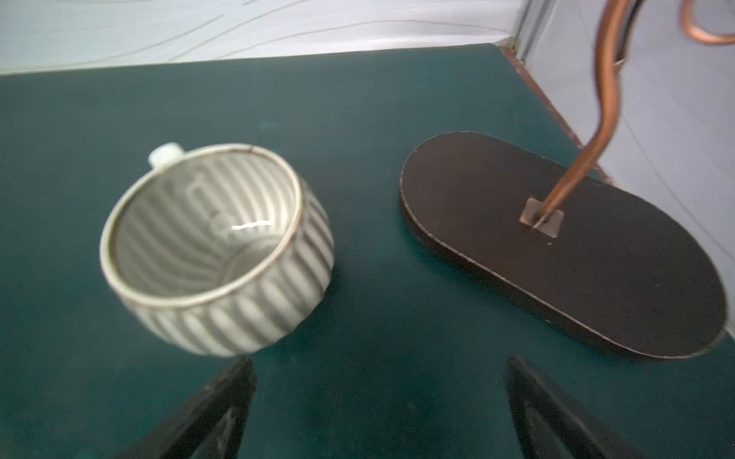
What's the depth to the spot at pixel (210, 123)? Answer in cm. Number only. 28.2
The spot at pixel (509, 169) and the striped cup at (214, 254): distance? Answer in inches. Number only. 9.4
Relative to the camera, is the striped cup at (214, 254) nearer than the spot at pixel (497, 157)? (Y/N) Y.
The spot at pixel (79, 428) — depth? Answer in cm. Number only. 14.1
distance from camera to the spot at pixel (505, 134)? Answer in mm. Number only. 278
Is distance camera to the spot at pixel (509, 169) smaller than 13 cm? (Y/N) N.
